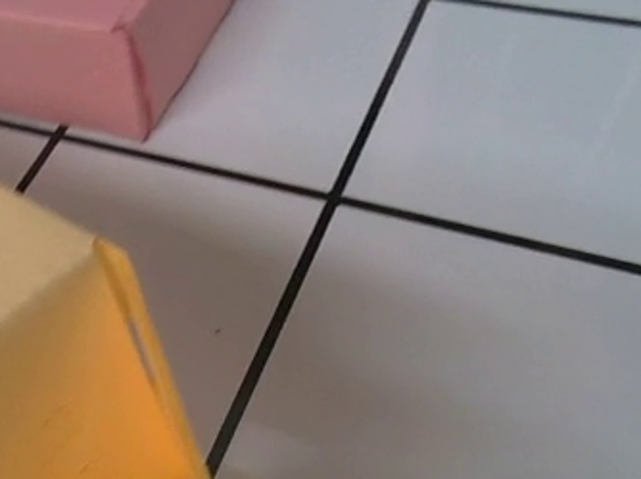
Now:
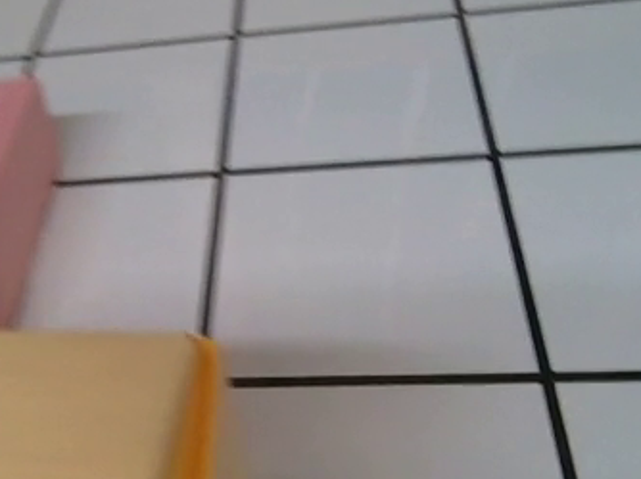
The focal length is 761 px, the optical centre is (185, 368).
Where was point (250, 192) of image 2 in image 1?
[448, 25]
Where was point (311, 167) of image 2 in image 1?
[525, 10]
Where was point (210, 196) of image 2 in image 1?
[407, 19]
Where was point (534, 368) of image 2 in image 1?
out of view
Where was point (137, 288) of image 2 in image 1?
[302, 94]
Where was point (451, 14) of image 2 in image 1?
out of view
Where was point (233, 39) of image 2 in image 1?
out of view
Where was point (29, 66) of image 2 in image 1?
out of view
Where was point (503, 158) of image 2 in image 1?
out of view
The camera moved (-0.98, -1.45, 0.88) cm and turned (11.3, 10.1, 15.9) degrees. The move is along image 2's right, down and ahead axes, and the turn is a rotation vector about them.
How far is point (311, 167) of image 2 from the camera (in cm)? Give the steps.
Same point in image 1: (525, 10)
Lens distortion: small
Corrected for the turn = (525, 10) rotated by (-11.3, -10.1, -15.9) degrees = (281, 140)
Disparity in x = 281 - 311 = -30 px
Pixels from centre = 281 - 185 = 96 px
Depth = (focal length · move right - pixels from centre · move ahead) / disparity = (761 · (-0.98) - 96 · 0.88) / (-30) = (-745.78 - 84.48) / (-30) = -830.26 / (-30) = 27.7 cm
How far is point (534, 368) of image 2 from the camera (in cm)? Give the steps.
Same point in image 1: out of view, so can't triangulate
Estimated depth ≈ 21.6 cm
